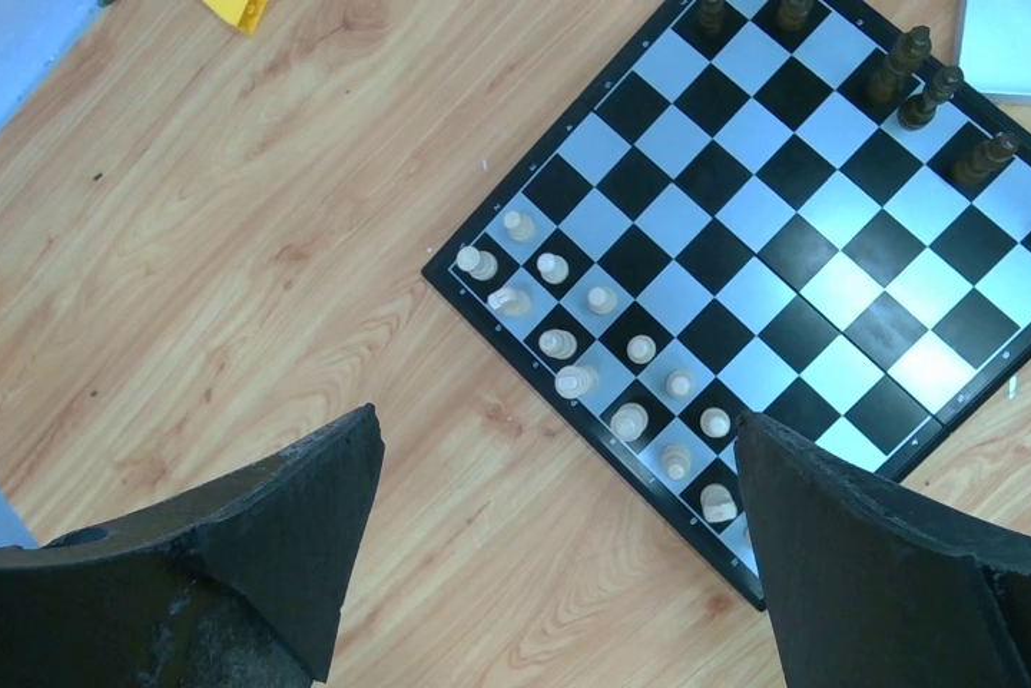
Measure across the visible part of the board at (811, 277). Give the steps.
True size ~ 27.9 cm
Edge pixels: (604, 70), (957, 424)
Size in pixels = sqrt((957 - 604)**2 + (424 - 70)**2) = 500 px
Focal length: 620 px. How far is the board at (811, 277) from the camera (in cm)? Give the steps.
Depth = focal length * true size / size in pixels = 620 * 27.9 / 500 = 34.6 cm
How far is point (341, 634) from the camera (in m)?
0.40
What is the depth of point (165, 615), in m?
0.07
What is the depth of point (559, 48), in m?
0.39
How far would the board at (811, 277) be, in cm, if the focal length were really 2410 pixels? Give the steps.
Depth = focal length * true size / size in pixels = 2410 * 27.9 / 500 = 134.5 cm
